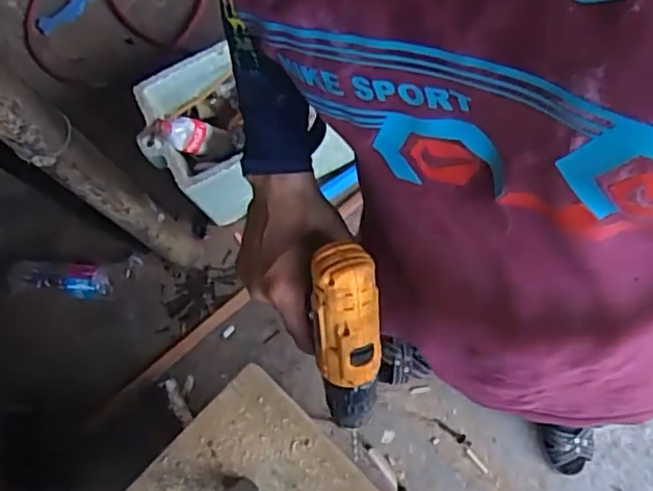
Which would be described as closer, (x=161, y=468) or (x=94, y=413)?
(x=161, y=468)

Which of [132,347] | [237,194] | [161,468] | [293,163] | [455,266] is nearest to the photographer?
[455,266]

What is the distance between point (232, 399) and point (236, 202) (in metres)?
0.540

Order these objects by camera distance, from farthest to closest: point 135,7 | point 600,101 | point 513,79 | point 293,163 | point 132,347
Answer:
point 135,7 > point 132,347 > point 293,163 > point 513,79 > point 600,101

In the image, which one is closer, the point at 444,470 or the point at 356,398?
the point at 356,398

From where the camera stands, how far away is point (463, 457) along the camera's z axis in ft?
4.247

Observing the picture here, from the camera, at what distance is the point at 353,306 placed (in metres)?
0.460

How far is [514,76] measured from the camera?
0.233 metres

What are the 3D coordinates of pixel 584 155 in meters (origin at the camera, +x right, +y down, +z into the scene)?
(0.094, -0.033, 0.235)

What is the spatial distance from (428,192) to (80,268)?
115.5cm

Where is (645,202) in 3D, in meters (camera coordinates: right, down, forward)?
(0.118, -0.016, 0.238)

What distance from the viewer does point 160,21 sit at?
160.1cm

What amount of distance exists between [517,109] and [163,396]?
3.999 ft

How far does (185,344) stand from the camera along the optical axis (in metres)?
1.357

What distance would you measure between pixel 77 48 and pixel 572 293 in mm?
1532

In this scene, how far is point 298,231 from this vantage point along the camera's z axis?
0.504 m

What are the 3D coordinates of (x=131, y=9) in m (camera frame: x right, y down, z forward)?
(-0.484, -0.584, 1.598)

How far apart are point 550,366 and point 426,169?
23.5 centimetres

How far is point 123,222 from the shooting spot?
1081 mm

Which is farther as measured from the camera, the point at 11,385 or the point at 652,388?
the point at 11,385

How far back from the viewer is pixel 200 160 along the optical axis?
1.277 meters

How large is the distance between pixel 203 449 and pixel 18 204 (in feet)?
3.106

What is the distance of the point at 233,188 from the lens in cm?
122.0
